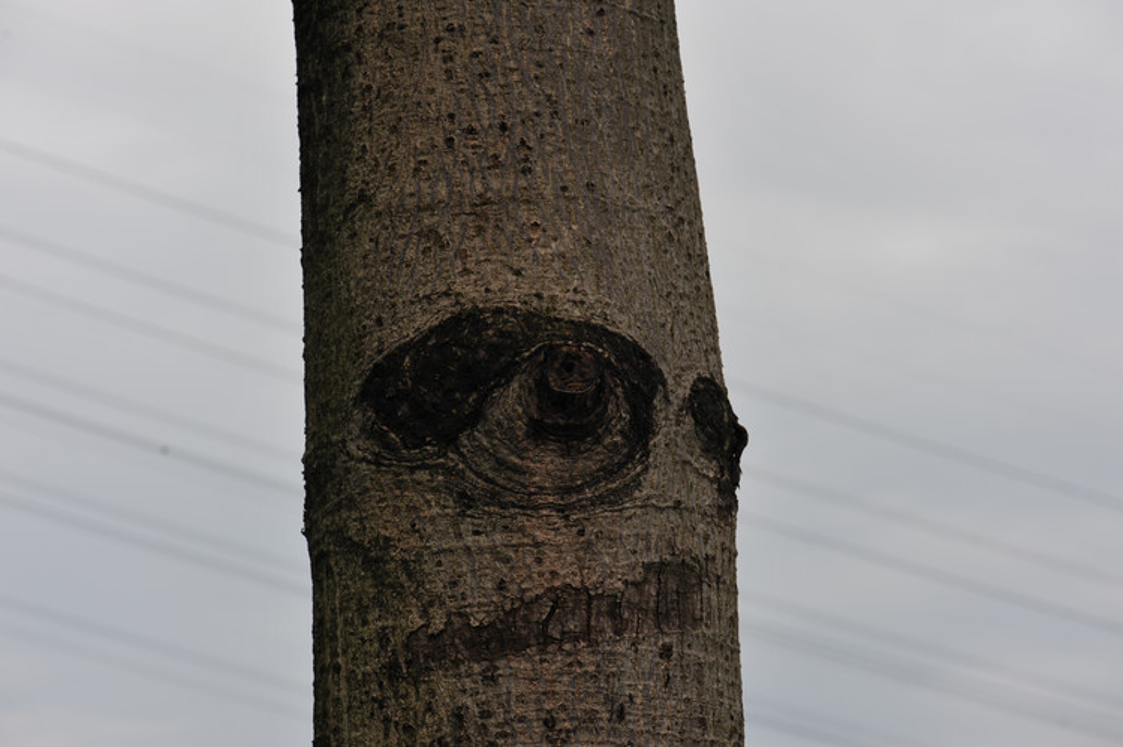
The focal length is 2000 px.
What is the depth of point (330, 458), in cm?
112.1
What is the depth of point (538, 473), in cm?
107.4
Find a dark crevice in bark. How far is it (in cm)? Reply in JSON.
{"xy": [568, 620], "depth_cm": 104.7}
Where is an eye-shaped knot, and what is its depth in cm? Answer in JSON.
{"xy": [514, 404], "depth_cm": 108.6}
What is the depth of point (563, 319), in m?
1.089
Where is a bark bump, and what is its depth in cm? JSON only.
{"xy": [719, 433], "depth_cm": 113.5}
